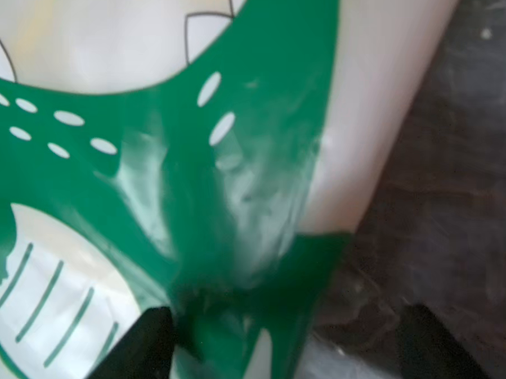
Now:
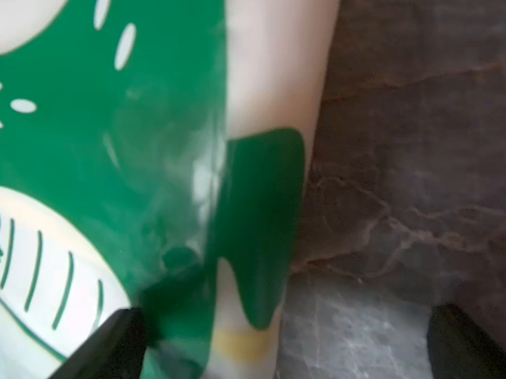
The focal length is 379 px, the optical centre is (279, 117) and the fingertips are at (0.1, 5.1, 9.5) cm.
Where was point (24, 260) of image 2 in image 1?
[31, 287]
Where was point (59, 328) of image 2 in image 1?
[52, 366]
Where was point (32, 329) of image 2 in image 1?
[15, 361]
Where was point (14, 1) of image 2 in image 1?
[116, 55]
